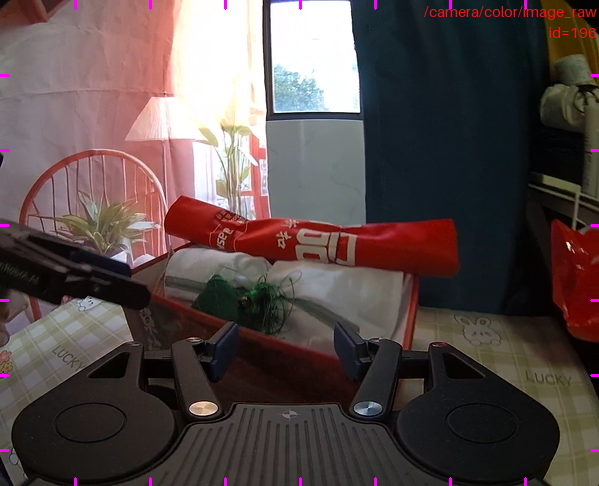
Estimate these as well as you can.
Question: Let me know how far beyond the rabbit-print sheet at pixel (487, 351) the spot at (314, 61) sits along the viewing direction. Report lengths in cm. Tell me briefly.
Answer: Depth difference is 140 centimeters.

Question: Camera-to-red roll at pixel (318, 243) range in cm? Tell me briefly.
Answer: It's roughly 30 centimeters from the lens.

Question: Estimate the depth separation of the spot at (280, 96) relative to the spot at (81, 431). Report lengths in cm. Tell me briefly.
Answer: The spot at (280, 96) is 183 centimeters farther back.

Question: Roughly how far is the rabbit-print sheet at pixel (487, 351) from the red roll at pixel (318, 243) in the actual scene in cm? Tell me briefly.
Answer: I get 30 centimeters.

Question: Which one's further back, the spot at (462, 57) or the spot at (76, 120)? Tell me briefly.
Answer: the spot at (76, 120)

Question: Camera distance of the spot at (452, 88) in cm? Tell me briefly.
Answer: Depth: 30 centimeters.

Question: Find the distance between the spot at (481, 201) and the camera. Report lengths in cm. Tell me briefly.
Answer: Close to 35 centimeters.

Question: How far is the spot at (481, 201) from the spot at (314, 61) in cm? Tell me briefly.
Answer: I'd say 198 centimeters.

